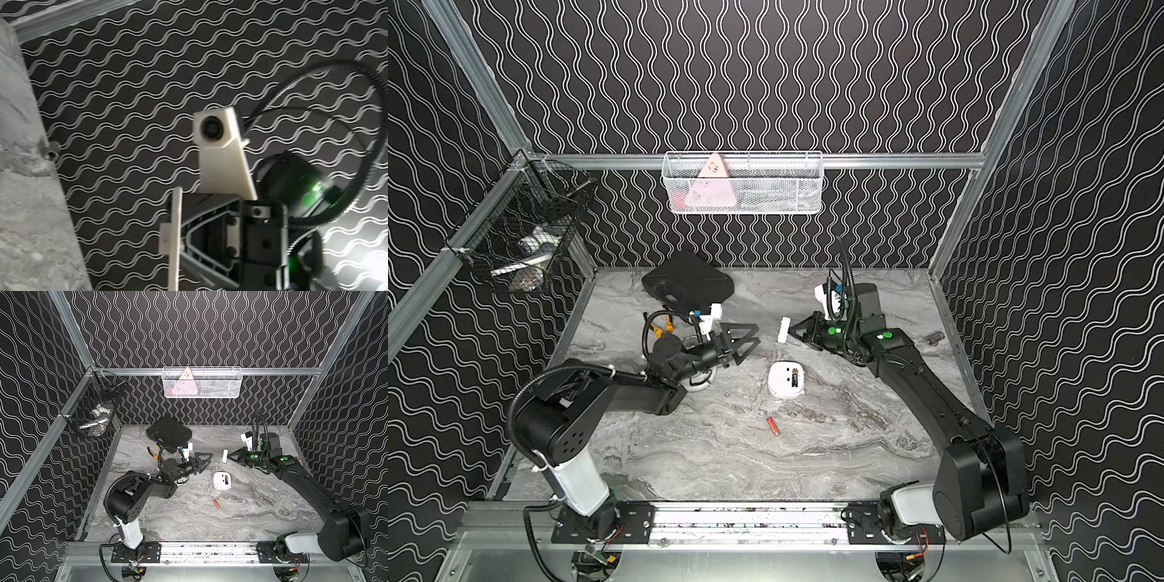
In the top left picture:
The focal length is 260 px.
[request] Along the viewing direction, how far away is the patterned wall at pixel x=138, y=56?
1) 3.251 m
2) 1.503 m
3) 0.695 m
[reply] 3
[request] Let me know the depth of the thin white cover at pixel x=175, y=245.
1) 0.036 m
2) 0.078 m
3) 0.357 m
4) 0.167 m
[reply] 4
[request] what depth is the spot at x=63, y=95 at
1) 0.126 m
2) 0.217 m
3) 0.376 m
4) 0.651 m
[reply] 4
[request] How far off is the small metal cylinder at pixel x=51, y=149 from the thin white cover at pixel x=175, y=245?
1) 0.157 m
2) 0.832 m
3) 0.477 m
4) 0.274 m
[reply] 3
